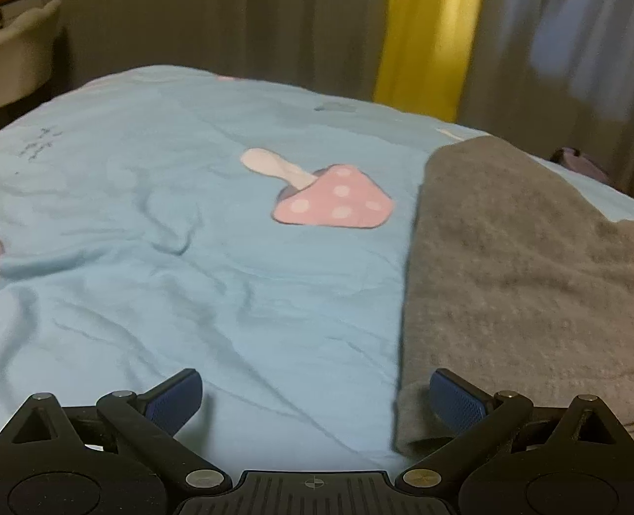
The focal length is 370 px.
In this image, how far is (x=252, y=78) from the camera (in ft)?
3.847

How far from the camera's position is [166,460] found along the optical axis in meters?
0.063

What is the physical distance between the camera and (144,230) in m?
0.293

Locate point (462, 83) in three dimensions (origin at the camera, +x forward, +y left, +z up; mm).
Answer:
(1067, -478, 585)

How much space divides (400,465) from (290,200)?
24.7 centimetres

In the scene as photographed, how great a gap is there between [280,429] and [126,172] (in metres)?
0.312

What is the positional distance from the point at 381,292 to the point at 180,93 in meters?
0.450

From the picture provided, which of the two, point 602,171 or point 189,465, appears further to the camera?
point 602,171

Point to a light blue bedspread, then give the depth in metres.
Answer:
(164, 253), 0.279 metres

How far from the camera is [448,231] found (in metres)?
0.257

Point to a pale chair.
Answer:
(1, 66)

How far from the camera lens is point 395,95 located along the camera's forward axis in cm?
117.3

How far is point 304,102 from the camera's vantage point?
539 mm

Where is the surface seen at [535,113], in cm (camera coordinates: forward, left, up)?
(109.9, -78.3, 53.9)

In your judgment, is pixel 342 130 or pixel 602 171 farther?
pixel 602 171

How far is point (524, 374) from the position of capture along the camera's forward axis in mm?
168

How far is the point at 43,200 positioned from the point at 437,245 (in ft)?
1.248

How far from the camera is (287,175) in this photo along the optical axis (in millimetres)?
375

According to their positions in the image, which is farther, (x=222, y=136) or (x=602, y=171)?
(x=602, y=171)
